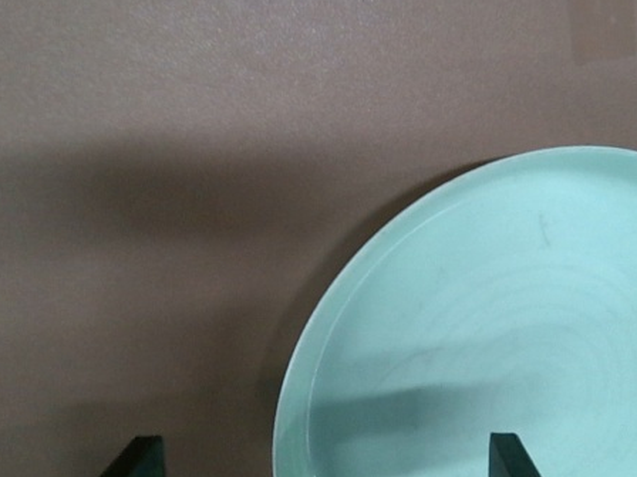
> How far into the scene is the spot at (482, 395), counting from the camera?
(1) 64.7 cm (2) 18.4 cm (3) 34.5 cm
(2) 18.4 cm
> how far the spot at (491, 186) from the spot at (478, 47)
(1) 8.9 cm (2) 4.2 cm
(2) 4.2 cm
> How far back from the lens is the spot at (478, 47)?
(1) 16.0 cm (2) 4.8 cm (3) 8.8 cm (4) 29.1 cm
(1) 16.0 cm
> From the camera, how far is the spot at (91, 206)?
(1) 33.2 cm (2) 22.7 cm (3) 15.6 cm (4) 10.7 cm
(3) 15.6 cm
> Need depth of the spot at (491, 186) from the camera.
(1) 61.7 cm (2) 32.2 cm (3) 16.8 cm (4) 8.8 cm
(3) 16.8 cm
> Estimate the camera's range to the spot at (610, 132).
(1) 17.2 cm (2) 9.6 cm
(1) 17.2 cm
> How much is the distance from the spot at (482, 395) to the spot at (279, 297)?
(1) 7.8 cm (2) 11.1 cm
(1) 7.8 cm
> Estimate how far from the lens the spot at (34, 200) is.
(1) 32.0 cm (2) 15.3 cm
(2) 15.3 cm
